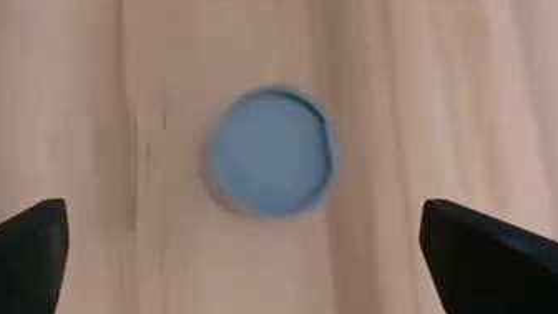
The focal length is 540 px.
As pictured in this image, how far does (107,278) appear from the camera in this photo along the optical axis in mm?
292

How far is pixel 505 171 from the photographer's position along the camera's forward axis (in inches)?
14.14

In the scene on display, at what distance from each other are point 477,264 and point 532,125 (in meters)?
0.304

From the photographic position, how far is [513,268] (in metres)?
0.086

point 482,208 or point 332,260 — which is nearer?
point 332,260

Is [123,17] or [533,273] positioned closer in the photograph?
[533,273]

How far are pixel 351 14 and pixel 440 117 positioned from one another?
0.085 metres

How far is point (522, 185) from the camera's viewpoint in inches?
14.22

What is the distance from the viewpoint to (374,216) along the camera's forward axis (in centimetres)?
33.5

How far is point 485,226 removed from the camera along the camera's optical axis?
0.096m

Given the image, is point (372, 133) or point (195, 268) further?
point (372, 133)

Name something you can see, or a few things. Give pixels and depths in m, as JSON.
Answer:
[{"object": "can", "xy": [271, 150], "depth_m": 0.322}]

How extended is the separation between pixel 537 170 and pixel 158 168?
0.238m

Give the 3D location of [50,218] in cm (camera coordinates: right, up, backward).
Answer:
(-4.0, -1.1, -9.0)

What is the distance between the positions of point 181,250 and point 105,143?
7.5 centimetres

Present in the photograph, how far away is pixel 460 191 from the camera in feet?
1.150

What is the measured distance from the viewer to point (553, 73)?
376mm

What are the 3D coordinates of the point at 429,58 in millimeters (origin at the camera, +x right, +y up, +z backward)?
(93, 63, -355)
